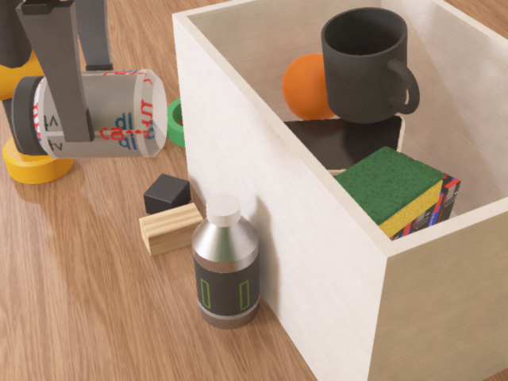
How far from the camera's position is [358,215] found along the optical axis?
1.478ft

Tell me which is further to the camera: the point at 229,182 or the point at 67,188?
the point at 67,188

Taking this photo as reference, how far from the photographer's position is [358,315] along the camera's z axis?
0.486m

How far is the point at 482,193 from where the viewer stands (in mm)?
715

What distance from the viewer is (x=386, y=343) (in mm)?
486

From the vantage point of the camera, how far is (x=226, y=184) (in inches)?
27.00

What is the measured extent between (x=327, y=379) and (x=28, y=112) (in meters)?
0.333

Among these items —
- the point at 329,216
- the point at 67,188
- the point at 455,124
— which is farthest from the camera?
the point at 67,188

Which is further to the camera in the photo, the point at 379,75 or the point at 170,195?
the point at 170,195

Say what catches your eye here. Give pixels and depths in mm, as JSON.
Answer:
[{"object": "sponge", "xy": [392, 188], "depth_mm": 574}]

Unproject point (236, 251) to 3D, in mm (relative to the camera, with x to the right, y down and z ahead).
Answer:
(-15, 53, 593)

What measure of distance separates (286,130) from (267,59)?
0.251m

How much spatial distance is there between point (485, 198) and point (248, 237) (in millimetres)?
276

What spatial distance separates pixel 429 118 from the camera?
76.2cm

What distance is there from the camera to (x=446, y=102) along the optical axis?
72.5 centimetres

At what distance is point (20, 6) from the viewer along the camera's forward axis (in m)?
0.388

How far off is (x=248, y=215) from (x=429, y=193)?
0.170 m

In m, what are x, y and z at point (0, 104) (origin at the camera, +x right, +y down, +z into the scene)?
(-0.361, -0.123, 0.962)
